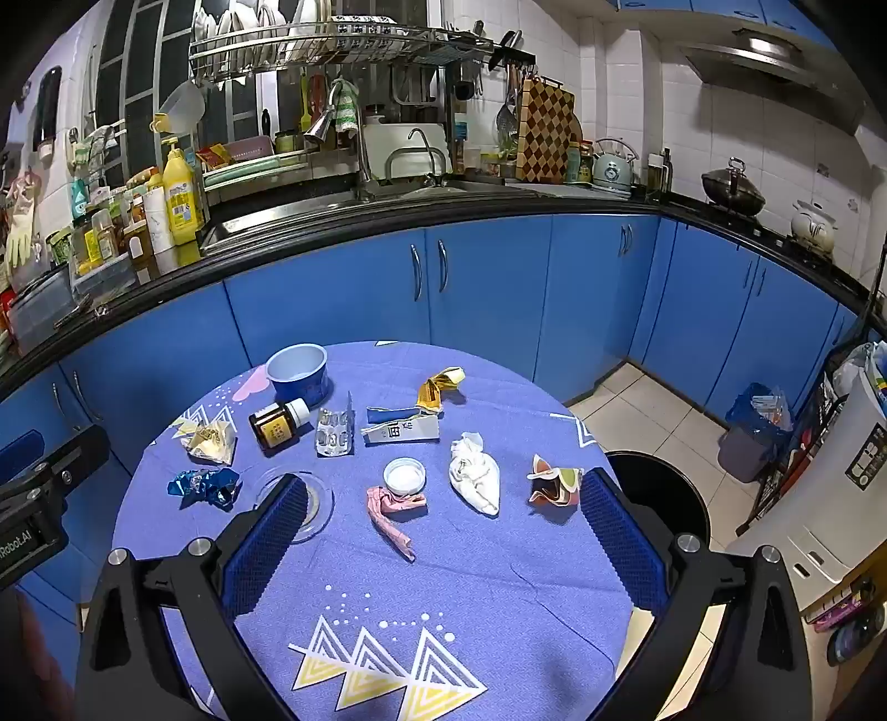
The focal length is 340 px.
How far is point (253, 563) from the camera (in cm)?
7.0
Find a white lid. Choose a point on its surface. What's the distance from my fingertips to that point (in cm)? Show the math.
Where the fingertips would meet: pixel (446, 471), depth ≈ 12.9 cm
White lid: pixel (404, 474), depth ≈ 33.2 cm
Ahead = object depth − fingertip depth = 33.2 − 12.9 = 20.3 cm
Right of the fingertips ≈ -3.9 cm
Down from the fingertips ≈ 6.1 cm
Distance = √(ahead² + right² + down²) = √(20.3² + (-3.9)² + 6.1²) = 21.6 cm
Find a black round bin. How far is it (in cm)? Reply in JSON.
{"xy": [651, 481], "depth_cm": 42.3}
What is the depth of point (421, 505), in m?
0.294
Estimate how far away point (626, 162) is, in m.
1.169
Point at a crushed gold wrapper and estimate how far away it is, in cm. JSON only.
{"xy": [214, 441], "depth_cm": 34.7}
